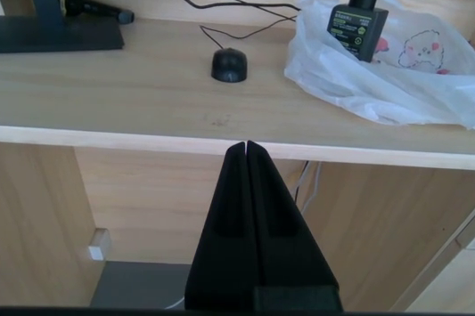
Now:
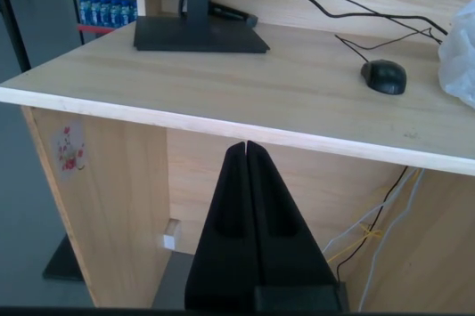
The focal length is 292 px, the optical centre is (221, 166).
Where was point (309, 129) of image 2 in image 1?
[108, 126]
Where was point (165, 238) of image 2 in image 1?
[90, 249]
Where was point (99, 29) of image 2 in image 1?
hidden
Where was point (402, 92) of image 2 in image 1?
[243, 79]
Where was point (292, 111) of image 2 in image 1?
[104, 109]
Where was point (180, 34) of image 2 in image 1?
[28, 35]
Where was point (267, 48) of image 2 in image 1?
[122, 43]
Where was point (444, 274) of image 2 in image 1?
[345, 252]
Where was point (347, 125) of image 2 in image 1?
[155, 119]
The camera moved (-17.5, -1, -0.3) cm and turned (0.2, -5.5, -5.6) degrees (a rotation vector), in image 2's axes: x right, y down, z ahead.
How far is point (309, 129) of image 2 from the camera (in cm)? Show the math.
Same point in image 1: (108, 126)
Lens distortion: small
Without the rotation = (108, 126) rotated by (-0.2, 5.5, 5.6) degrees = (143, 119)
Parallax in x = 143 - 309 = -166 px
Pixels from centre = 143 - 221 = -78 px
Depth = (focal length * move right - pixels from centre * move ahead) / parallax = (292 * (-17.5) - (-78) * (-0.3)) / (-166) = (-5110 - 23.4) / (-166) = -5133.4 / (-166) = 30.9 cm
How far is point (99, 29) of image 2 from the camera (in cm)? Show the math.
Same point in image 1: hidden, so can't triangulate
Depth by eye ~ 158.6 cm
